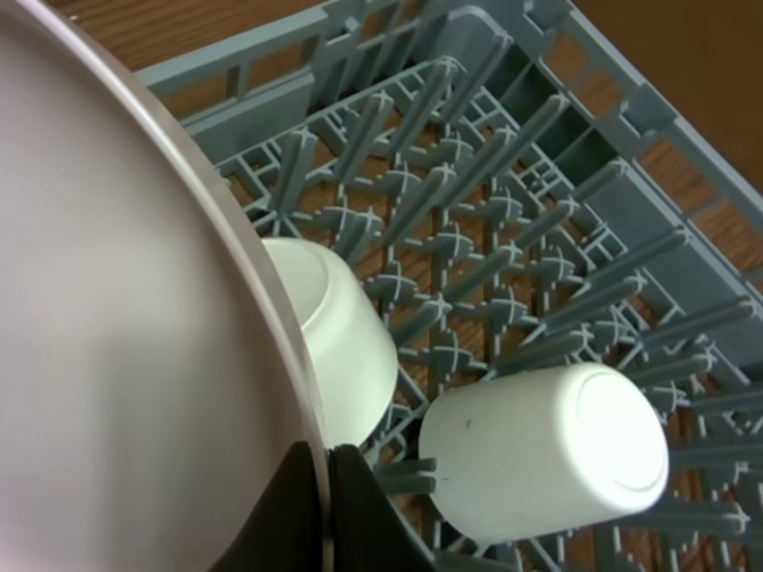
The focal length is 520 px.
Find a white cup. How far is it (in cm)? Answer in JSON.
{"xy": [544, 442], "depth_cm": 19.7}
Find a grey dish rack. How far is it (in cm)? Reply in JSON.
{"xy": [361, 140], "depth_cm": 30.6}
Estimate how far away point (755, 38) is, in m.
0.43
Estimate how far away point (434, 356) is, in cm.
31.4
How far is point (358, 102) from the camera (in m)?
0.37
